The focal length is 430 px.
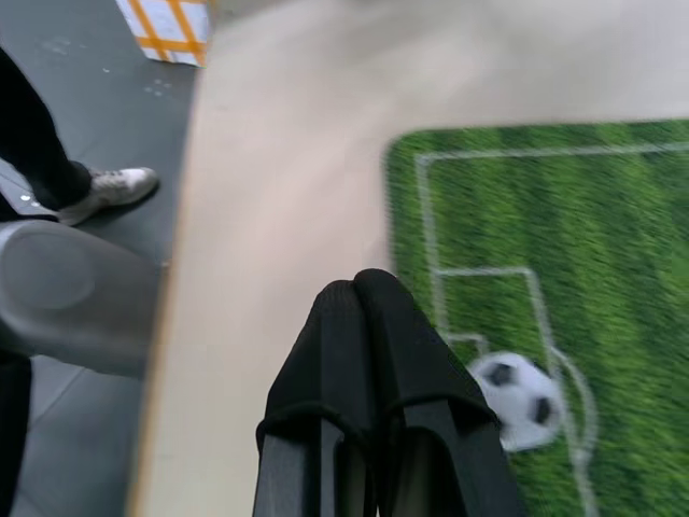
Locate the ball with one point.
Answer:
(518, 401)

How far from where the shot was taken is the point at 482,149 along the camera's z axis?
6.28 inches

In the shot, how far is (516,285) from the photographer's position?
5.25 inches

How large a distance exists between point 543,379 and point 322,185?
9.7 centimetres

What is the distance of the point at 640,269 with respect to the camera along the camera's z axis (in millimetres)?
132

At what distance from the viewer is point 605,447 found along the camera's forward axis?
0.110 metres

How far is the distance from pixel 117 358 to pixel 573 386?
0.326 meters

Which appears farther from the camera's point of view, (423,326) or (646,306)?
(646,306)

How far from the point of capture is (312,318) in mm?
77

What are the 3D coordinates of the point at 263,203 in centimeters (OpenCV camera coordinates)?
(-2.8, -2.0, 15.9)

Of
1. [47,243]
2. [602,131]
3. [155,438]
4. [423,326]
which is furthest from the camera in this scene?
[47,243]

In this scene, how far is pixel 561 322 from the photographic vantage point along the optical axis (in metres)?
0.127

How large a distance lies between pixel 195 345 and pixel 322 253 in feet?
0.165

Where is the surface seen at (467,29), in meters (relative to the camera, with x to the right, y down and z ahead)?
(0.060, -0.106, 0.196)

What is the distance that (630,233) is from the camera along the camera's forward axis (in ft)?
0.454

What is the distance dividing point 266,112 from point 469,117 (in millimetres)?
85

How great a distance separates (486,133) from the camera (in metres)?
0.163

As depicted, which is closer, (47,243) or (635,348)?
(635,348)
